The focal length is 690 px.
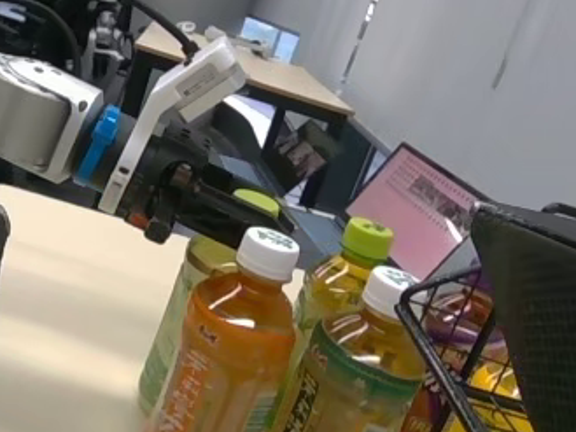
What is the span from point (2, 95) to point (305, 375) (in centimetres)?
22.0

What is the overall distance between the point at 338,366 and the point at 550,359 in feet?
0.928

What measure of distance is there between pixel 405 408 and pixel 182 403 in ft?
0.379

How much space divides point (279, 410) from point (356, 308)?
7.3cm

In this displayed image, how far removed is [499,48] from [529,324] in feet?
4.833

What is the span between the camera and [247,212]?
1.274ft

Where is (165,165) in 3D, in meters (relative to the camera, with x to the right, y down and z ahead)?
(-0.067, -0.027, 0.369)

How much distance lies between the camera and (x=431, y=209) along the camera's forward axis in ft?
3.881

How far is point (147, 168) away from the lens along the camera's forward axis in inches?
14.36

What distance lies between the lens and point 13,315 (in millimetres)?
487

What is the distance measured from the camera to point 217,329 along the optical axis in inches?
13.76

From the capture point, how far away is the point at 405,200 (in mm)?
1241

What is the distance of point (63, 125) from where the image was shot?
0.355m

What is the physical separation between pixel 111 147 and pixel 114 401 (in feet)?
0.585

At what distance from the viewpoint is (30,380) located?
0.427 m

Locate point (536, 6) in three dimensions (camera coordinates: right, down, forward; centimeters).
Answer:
(47.9, -40.8, 137.2)

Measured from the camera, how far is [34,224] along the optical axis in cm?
63.6

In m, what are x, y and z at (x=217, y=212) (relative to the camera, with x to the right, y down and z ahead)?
(-0.039, -0.002, 0.379)
